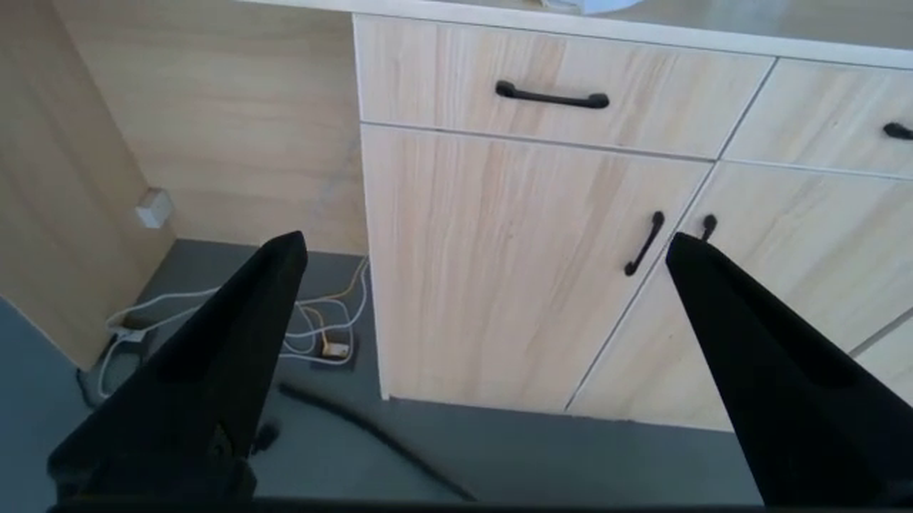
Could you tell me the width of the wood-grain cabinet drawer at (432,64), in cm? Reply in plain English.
Edge to edge, the wood-grain cabinet drawer at (432,64) spans 12 cm.
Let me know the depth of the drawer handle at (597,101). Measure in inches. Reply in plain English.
The estimated depth of the drawer handle at (597,101) from the camera is 21 in.
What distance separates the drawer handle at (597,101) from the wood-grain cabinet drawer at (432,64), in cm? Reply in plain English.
The drawer handle at (597,101) and the wood-grain cabinet drawer at (432,64) sit about 19 cm from each other.
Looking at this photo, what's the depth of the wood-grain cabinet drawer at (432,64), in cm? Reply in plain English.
The estimated depth of the wood-grain cabinet drawer at (432,64) from the camera is 52 cm.
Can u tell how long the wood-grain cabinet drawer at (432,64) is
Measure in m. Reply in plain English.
The maximum extent of the wood-grain cabinet drawer at (432,64) is roughly 0.44 m.
